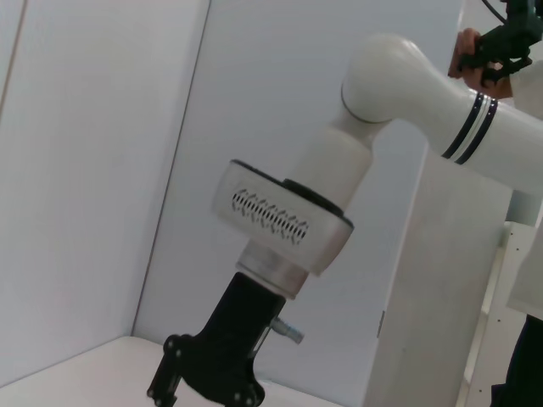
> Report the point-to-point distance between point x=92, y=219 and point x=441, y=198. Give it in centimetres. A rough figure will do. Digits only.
145
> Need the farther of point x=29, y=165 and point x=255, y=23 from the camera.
point x=255, y=23
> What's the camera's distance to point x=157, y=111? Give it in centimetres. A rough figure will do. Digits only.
77
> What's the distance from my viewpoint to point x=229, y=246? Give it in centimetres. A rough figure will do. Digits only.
84
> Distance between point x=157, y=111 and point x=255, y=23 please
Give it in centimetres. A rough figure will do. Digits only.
22
